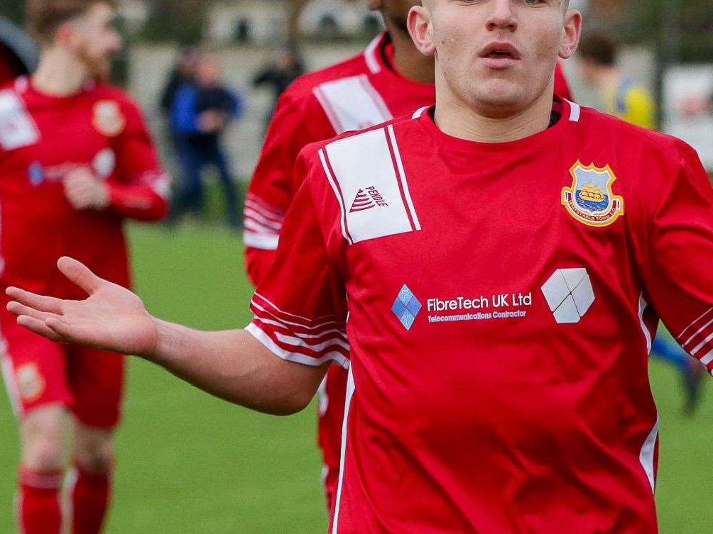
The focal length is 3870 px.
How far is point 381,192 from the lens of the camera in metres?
6.90

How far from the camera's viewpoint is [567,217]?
6707 mm

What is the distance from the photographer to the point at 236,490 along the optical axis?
18.0 metres

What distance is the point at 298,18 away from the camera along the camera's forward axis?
243 ft

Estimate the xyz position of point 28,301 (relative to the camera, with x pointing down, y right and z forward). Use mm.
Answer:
(59, -570, 6734)

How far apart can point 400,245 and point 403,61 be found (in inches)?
156

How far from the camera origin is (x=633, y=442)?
6.84 metres

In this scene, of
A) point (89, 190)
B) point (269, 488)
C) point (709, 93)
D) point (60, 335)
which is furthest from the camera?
point (709, 93)

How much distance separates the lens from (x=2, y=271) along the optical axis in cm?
1370

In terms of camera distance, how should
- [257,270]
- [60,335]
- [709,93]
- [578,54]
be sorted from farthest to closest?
1. [709,93]
2. [578,54]
3. [257,270]
4. [60,335]

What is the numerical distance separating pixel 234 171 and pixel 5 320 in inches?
1425

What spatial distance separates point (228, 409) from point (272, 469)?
4.04 m

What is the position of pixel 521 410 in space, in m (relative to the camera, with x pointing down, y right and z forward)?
(0.25, 0.28, 6.58)

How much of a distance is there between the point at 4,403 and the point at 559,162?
16.8 m

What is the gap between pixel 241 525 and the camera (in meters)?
16.5

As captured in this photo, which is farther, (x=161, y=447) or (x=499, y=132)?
(x=161, y=447)

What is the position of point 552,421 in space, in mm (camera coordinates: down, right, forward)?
(264, 333, 6586)

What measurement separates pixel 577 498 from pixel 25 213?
24.1ft

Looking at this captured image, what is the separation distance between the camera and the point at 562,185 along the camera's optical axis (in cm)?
677

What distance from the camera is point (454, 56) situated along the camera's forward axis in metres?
6.76

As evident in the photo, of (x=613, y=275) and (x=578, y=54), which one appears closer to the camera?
(x=613, y=275)

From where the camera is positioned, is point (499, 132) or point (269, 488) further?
point (269, 488)

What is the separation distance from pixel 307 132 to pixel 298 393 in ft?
10.8
